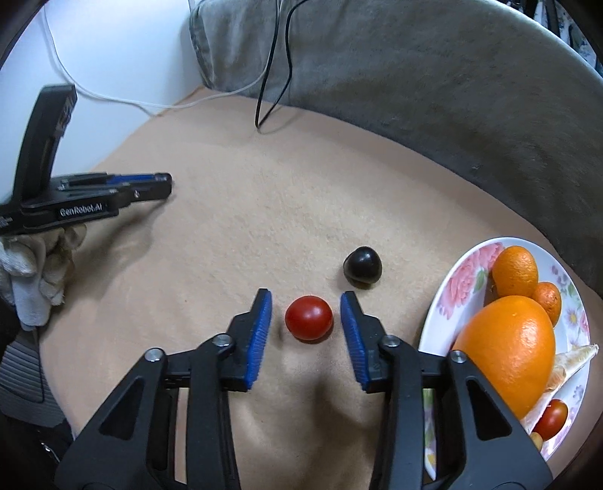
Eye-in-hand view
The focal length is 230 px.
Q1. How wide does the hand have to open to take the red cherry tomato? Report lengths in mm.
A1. 25

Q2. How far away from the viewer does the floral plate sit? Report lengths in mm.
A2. 114

